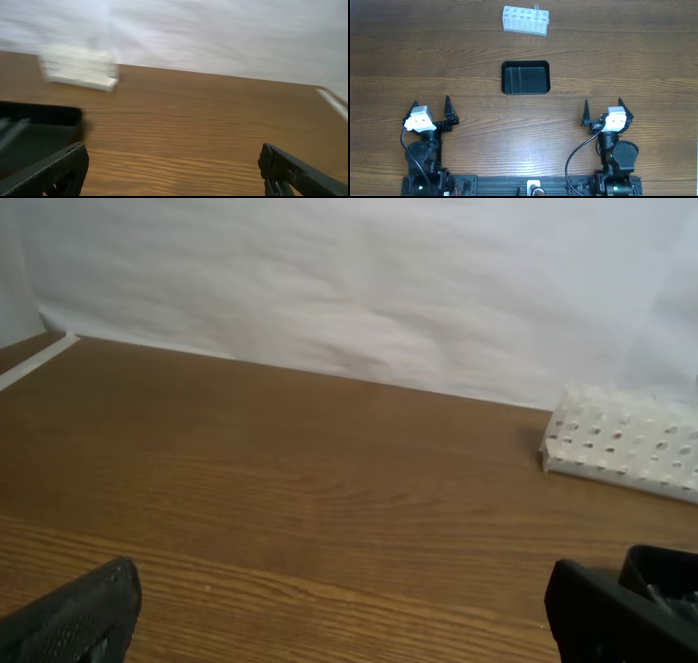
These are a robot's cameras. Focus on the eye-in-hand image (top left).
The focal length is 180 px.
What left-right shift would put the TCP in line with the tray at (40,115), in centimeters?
left by 26.2 centimeters

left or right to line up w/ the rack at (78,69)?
left

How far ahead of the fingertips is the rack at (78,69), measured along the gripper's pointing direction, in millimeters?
324 millimeters

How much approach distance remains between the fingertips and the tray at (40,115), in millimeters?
174 millimeters

